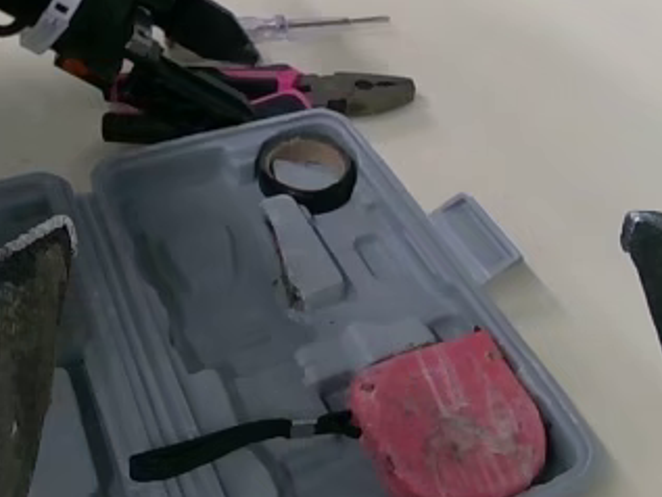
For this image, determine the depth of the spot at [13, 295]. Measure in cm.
Approx. 8.0 cm

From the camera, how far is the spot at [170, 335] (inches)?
Approx. 11.2 in

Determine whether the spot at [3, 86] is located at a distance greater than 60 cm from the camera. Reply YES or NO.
NO

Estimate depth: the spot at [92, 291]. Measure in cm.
Approx. 29.2 cm

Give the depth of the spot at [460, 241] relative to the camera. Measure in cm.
Approx. 33.0 cm

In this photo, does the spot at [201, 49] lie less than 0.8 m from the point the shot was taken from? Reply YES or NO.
YES

